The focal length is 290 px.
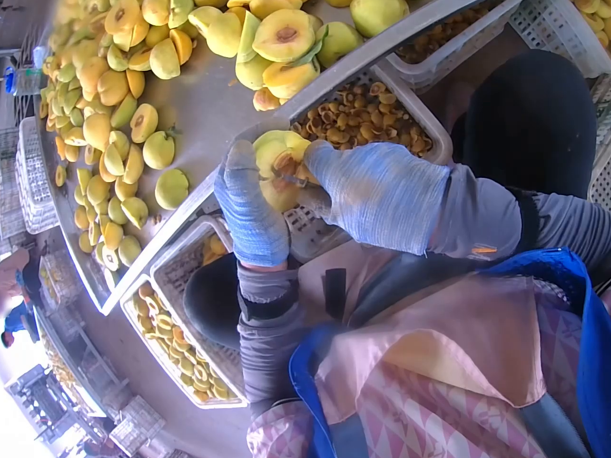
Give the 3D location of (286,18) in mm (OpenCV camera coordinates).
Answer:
(-31, -234, 266)

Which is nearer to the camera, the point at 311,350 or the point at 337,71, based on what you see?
the point at 337,71

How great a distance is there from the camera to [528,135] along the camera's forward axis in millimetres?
206

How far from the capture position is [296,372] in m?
0.248

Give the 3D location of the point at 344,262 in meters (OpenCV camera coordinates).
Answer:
(0.062, 0.053, 0.461)

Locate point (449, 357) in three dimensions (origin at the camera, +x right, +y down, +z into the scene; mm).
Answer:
(96, 91, 170)

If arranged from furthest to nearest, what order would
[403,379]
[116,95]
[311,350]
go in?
[116,95] → [311,350] → [403,379]

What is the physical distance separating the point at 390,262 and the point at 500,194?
0.218 metres

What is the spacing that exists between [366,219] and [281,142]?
98 millimetres

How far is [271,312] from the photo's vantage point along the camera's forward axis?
0.293m

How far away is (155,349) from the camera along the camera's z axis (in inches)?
38.93

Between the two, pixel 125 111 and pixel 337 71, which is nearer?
pixel 337 71

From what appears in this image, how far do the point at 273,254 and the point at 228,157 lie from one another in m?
0.095

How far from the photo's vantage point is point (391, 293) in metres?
0.358

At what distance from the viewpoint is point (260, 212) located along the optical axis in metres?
0.231

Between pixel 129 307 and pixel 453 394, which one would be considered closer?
pixel 453 394

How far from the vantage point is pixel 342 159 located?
0.211 m

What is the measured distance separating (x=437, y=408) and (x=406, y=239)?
13.6 centimetres

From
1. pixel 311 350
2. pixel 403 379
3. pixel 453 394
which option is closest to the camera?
pixel 453 394

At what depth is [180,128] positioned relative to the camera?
0.450 meters

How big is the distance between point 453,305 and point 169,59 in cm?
50.0

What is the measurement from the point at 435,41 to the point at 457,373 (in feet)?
1.976

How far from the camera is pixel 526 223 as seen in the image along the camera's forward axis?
18.5cm
